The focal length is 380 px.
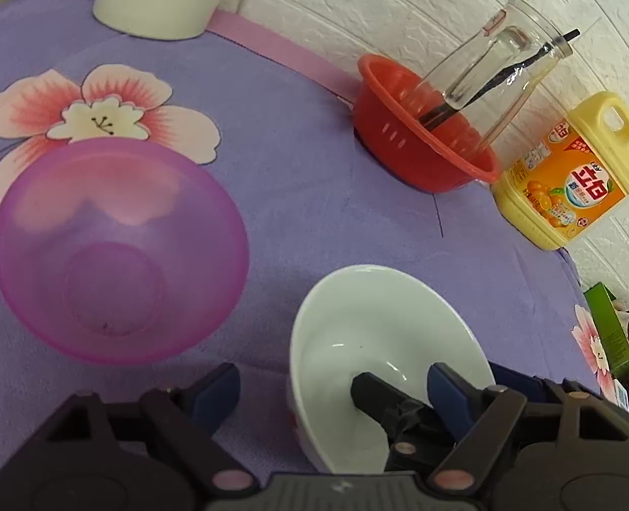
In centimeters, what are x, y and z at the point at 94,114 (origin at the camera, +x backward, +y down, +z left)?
(-20.0, -9.1, 14.1)

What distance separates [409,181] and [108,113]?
0.264 m

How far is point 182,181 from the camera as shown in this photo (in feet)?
0.513

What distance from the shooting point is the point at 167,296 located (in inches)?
6.40

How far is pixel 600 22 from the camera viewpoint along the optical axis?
314mm

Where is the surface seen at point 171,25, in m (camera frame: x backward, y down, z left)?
(-0.286, -0.215, 0.137)

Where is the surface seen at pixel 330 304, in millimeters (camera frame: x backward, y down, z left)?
(-158, 21, -7)

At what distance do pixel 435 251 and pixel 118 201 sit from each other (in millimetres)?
246

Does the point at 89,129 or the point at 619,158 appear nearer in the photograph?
the point at 89,129

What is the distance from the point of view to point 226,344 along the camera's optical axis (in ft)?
0.545

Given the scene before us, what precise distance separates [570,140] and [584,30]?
165mm

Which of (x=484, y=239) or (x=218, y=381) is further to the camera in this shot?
(x=484, y=239)

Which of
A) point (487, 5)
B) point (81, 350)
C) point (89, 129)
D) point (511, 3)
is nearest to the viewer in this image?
point (81, 350)

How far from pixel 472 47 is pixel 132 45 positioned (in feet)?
0.962

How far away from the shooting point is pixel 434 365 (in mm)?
132

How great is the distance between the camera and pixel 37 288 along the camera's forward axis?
0.423ft

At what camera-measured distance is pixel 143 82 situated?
239 mm

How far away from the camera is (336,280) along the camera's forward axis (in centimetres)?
15.1

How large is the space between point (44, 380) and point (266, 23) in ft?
1.418

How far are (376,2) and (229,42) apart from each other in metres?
0.173

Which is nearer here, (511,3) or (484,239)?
(511,3)

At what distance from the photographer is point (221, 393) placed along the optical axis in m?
0.121

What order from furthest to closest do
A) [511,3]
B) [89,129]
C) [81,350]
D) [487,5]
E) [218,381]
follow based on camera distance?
[487,5] → [511,3] → [89,129] → [218,381] → [81,350]
